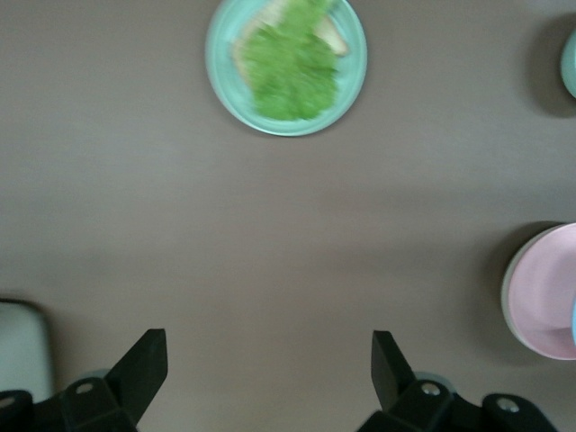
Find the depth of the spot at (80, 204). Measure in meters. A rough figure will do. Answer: 0.49 meters
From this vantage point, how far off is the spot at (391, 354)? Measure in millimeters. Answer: 128 millimeters
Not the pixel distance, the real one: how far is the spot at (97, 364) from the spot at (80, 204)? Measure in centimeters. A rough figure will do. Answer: 24 centimeters
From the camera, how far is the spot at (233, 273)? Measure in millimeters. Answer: 502 millimeters
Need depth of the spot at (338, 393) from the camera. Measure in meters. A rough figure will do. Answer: 0.53 meters
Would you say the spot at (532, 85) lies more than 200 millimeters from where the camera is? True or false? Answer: true
